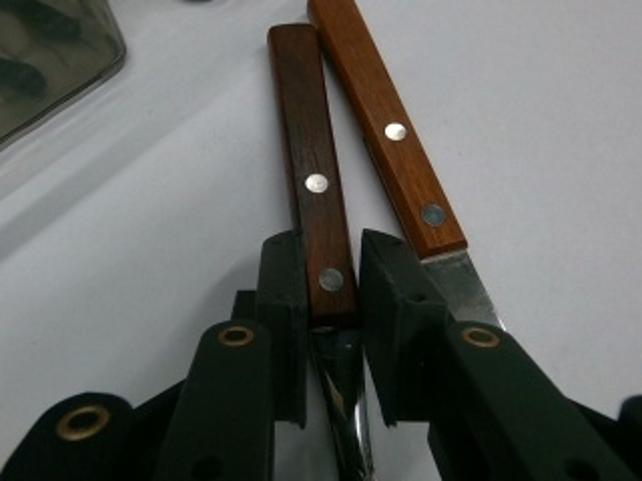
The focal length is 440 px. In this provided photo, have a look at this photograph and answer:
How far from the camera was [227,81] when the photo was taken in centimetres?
13.9

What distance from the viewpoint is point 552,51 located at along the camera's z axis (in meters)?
0.15

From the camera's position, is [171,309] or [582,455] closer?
[582,455]

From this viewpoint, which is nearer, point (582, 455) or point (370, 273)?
point (582, 455)

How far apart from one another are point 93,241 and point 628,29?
0.623 feet

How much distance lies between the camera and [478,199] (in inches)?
4.96

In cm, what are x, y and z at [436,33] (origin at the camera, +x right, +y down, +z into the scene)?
(4.0, -7.2, 15.2)

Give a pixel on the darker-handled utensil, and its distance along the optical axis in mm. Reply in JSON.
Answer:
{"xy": [313, 171], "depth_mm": 100}

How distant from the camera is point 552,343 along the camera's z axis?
0.11 metres

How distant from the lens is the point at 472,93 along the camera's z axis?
0.14 m

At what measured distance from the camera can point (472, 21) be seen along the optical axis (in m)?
0.16

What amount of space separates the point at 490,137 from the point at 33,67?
134 millimetres

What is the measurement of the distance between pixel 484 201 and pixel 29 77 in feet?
0.44

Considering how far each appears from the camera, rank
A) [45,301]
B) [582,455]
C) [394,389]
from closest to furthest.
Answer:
1. [582,455]
2. [394,389]
3. [45,301]

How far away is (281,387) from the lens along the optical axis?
7.4cm

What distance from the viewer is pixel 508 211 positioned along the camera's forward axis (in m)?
0.12

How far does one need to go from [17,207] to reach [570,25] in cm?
19.0

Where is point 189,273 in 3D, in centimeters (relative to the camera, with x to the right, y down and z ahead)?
(-3.4, 0.9, 11.2)

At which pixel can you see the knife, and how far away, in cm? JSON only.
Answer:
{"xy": [390, 129], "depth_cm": 12.2}
